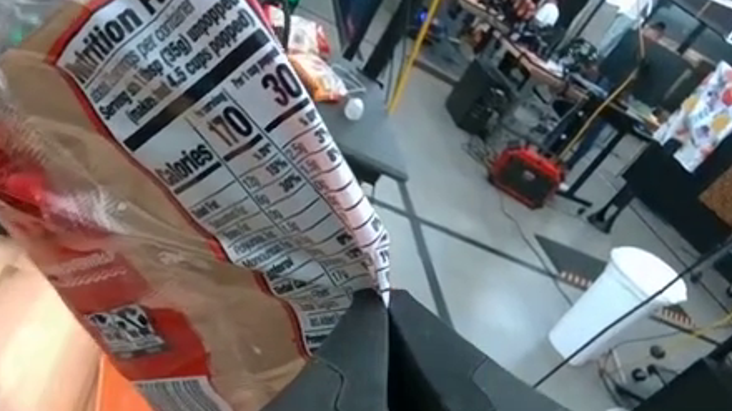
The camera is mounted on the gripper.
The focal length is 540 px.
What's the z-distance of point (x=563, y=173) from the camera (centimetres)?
roughly 421.4 cm
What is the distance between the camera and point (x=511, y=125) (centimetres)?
roughly 503.1 cm
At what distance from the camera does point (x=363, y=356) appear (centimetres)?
roughly 7.5 cm
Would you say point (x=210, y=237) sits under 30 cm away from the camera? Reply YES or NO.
YES
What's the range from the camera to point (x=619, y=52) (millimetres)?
roughly 4240 mm
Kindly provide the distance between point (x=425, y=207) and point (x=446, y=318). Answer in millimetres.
roughly 984 mm
